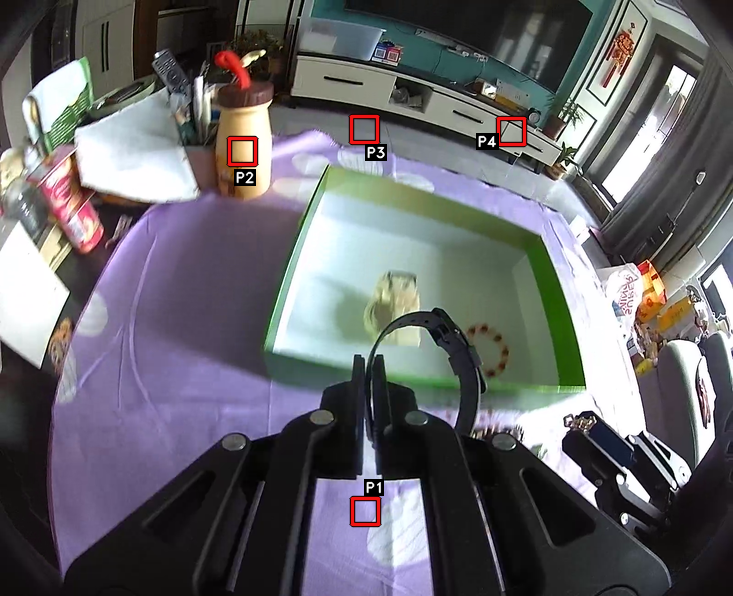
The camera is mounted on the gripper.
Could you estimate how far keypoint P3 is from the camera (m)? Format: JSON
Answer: {"value_m": 1.479}
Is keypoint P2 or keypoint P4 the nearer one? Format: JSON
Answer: {"value": "keypoint P2"}
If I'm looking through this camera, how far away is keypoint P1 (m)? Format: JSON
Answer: {"value_m": 0.167}
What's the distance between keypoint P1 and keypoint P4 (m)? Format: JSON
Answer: {"value_m": 2.175}
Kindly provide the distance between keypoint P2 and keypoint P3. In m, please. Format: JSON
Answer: {"value_m": 1.461}
